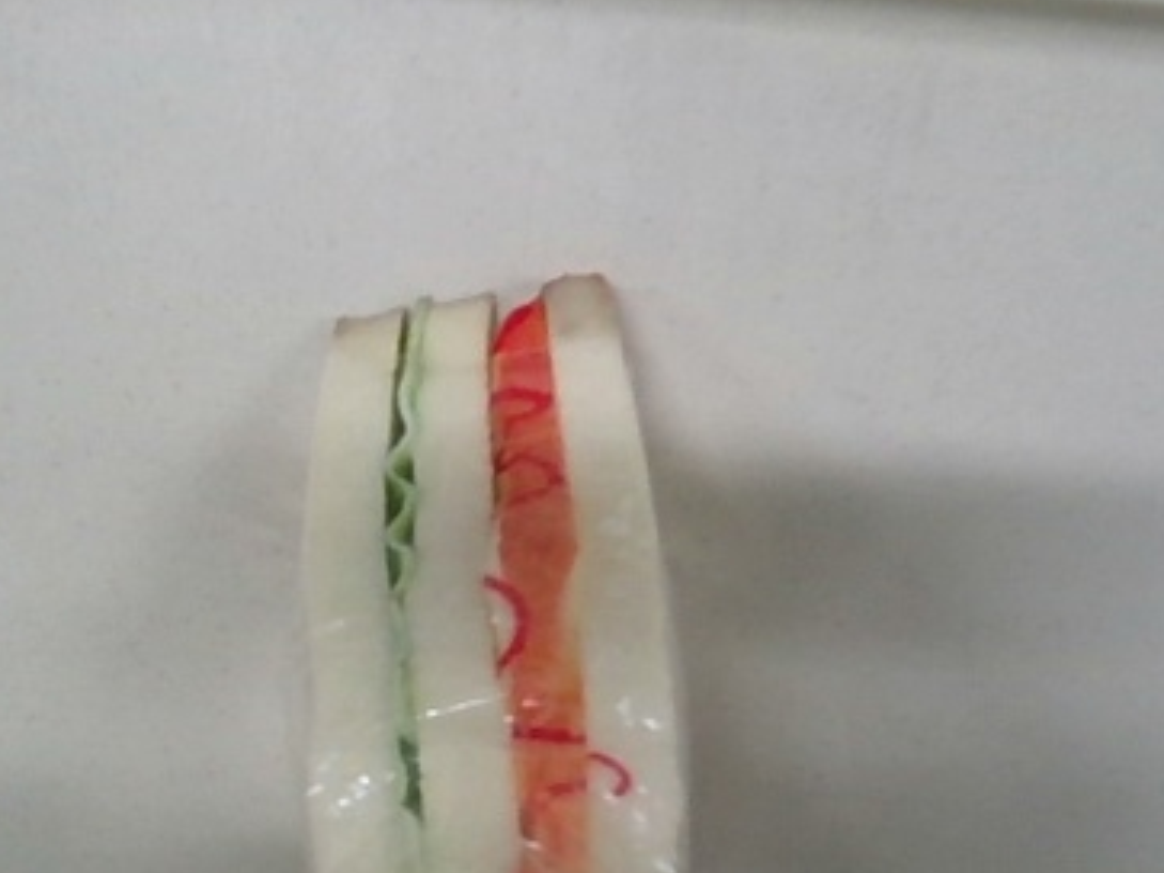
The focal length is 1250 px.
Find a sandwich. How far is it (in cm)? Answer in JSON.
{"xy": [498, 781], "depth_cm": 15.7}
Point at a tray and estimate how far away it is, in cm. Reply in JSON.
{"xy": [1139, 463], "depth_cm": 21.9}
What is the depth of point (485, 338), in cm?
19.8
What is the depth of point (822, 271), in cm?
20.8
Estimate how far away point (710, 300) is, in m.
0.209
